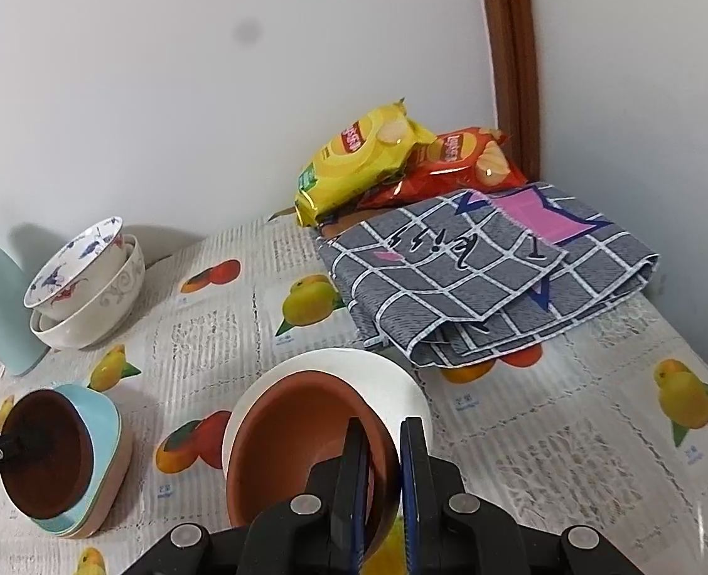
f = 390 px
**Please tell me the depth of pixel (457, 311) as seen from the camera. Answer in centimeters. Number only.**
26.5

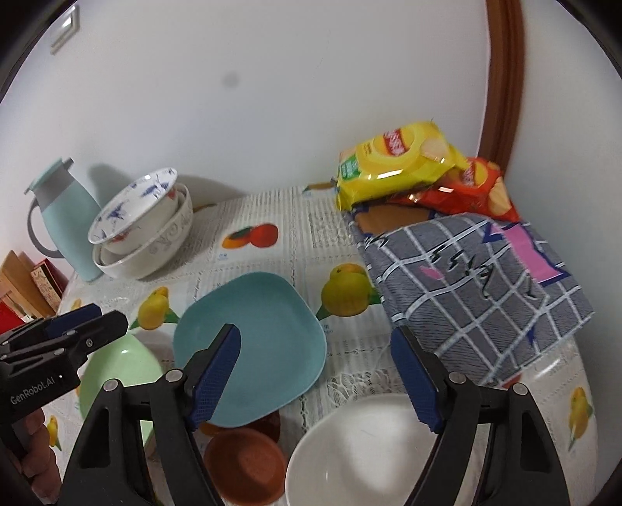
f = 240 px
**Please tell me the depth of pixel (287, 144) as seen from the camera. Answer in centimeters. Number only.**
36.7

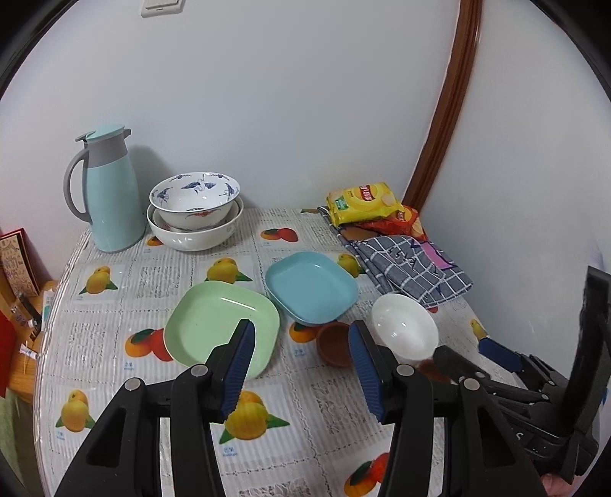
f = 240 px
**Please tell me the depth of pixel (388, 374) as seen from the camera. Answer in centimeters. Number only.**
7.4

